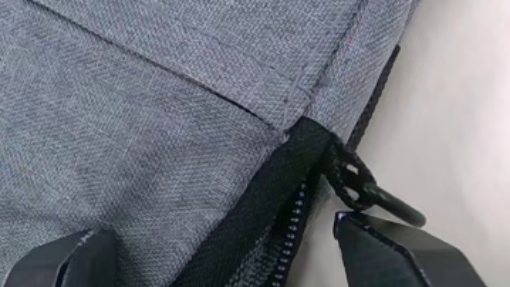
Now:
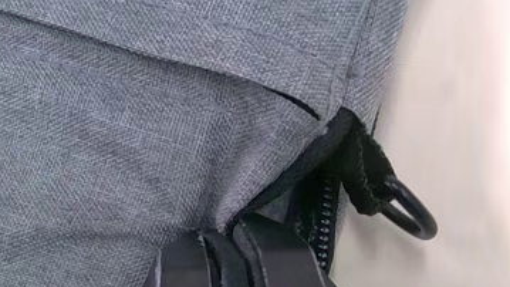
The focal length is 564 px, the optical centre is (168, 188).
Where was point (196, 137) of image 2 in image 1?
moved
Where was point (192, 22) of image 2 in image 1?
moved
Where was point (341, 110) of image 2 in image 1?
moved
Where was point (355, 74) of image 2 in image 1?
moved
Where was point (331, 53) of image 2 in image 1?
moved
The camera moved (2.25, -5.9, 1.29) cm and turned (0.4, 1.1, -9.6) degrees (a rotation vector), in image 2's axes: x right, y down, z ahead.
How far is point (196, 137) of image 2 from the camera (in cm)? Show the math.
Same point in image 1: it moved, so can't triangulate
Depth ~ 9.4 cm
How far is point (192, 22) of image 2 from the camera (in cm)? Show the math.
Same point in image 1: it moved, so can't triangulate
Depth ~ 9.5 cm
